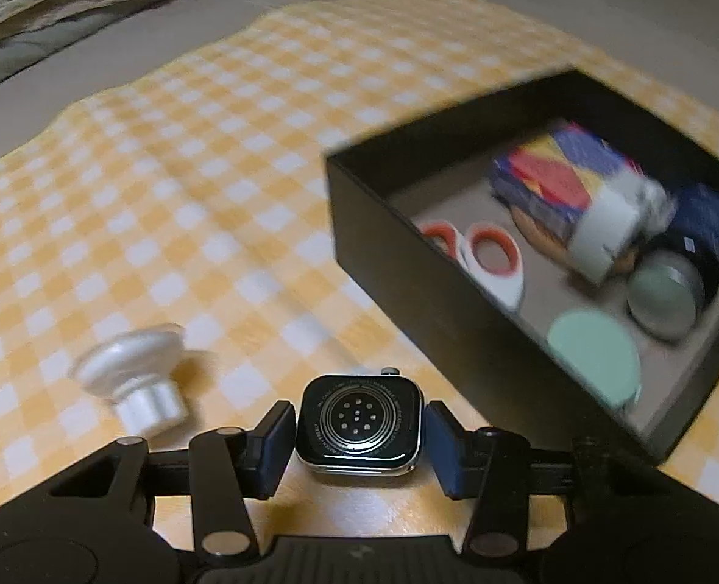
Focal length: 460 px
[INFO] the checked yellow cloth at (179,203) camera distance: 27.8cm
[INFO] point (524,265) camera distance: 23.4cm
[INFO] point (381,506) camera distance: 16.3cm
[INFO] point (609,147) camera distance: 26.0cm
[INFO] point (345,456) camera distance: 14.2cm
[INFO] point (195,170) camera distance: 30.4cm
